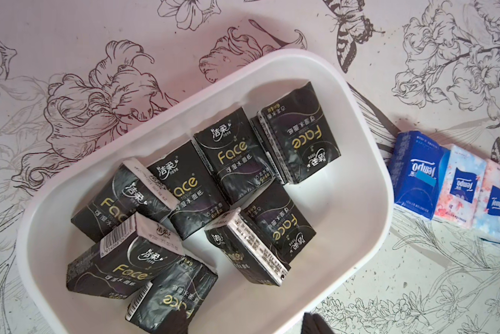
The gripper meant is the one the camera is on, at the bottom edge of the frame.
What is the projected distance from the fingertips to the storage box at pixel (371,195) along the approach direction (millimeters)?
123
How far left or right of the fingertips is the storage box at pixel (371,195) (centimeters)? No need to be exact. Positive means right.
+11
